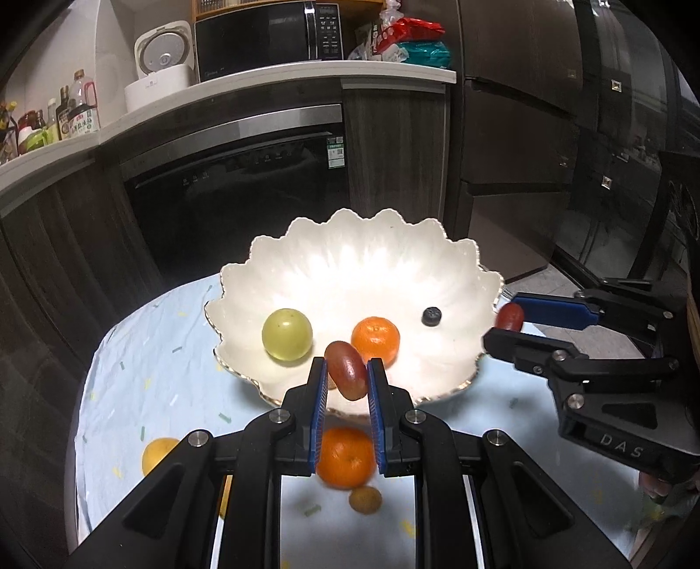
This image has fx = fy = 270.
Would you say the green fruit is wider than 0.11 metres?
no
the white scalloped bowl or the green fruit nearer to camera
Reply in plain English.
The green fruit is closest.
